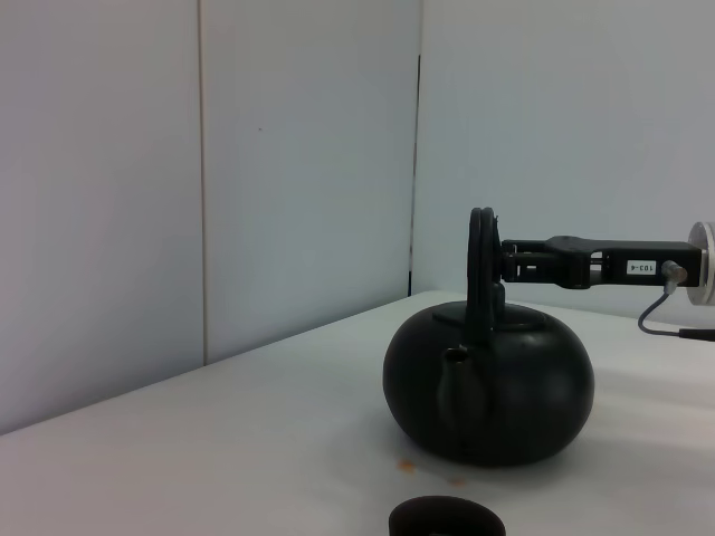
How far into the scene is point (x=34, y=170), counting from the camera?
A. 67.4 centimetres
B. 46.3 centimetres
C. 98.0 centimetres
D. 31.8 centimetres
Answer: B
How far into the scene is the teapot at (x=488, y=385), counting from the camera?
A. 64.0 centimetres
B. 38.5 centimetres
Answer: B
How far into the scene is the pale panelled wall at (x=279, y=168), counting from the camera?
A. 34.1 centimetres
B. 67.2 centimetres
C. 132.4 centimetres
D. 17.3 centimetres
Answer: B
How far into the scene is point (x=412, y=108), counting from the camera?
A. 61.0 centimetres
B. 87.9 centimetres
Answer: B
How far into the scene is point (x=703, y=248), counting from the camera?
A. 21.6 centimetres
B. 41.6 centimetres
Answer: B
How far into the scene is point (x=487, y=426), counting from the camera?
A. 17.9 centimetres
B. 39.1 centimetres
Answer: B
